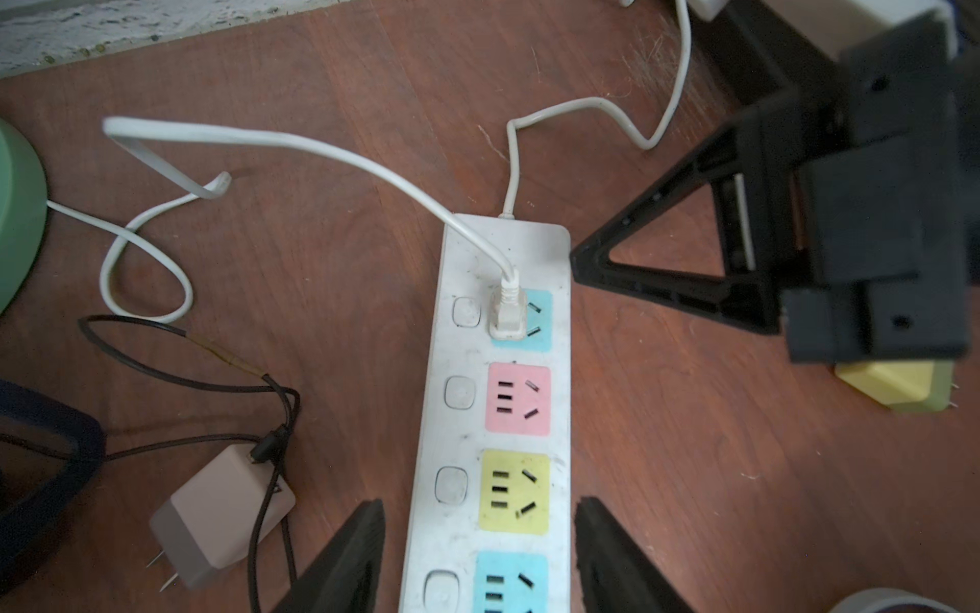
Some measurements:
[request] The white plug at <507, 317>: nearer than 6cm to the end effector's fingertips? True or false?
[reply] False.
